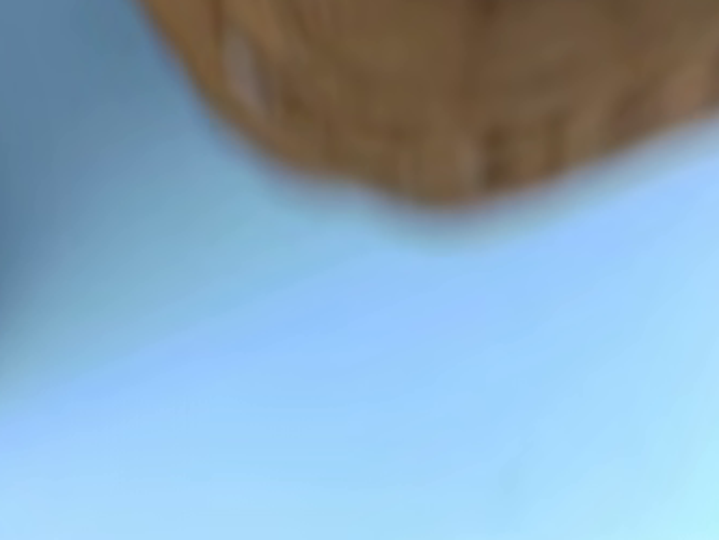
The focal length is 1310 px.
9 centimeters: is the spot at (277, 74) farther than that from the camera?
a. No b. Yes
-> b
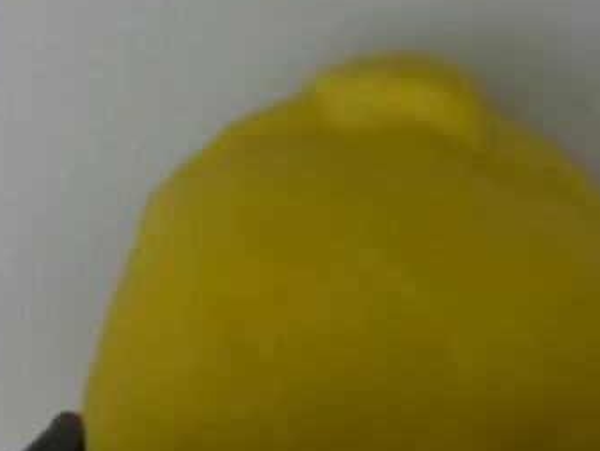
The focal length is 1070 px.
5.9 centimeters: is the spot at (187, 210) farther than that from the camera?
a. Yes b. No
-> a
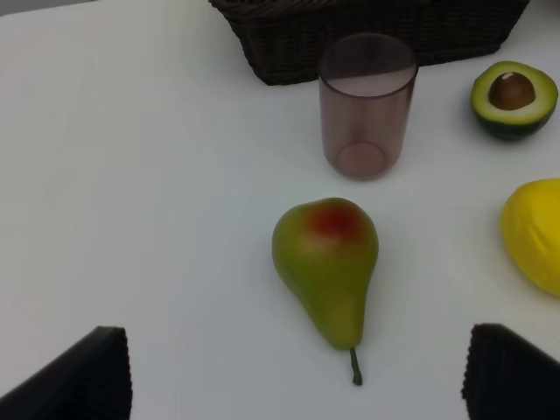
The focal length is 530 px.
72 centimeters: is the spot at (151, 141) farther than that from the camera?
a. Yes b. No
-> b
